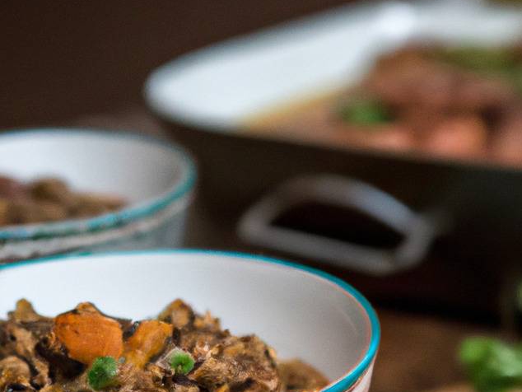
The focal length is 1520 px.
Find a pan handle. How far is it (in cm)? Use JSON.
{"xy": [337, 247], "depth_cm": 69.2}
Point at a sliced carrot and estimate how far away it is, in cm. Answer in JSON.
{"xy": [89, 334], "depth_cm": 50.4}
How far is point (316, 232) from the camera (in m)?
0.702
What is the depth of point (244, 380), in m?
0.505
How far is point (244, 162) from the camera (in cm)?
69.0
